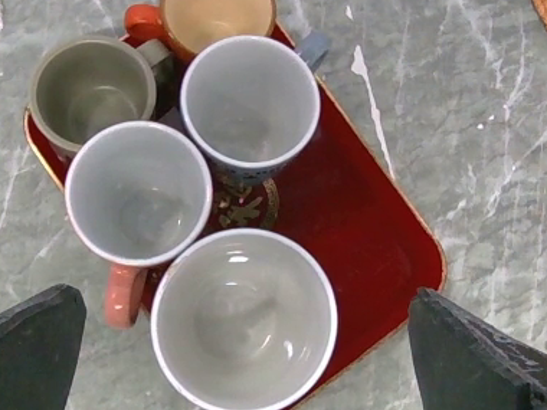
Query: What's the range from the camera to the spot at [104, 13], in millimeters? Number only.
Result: 402
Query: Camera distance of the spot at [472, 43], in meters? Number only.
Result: 0.433
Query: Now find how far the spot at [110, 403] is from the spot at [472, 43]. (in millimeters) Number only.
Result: 334
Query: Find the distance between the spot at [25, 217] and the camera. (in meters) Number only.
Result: 0.371
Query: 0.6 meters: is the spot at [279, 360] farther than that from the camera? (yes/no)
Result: No
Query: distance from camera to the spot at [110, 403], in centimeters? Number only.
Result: 35.7
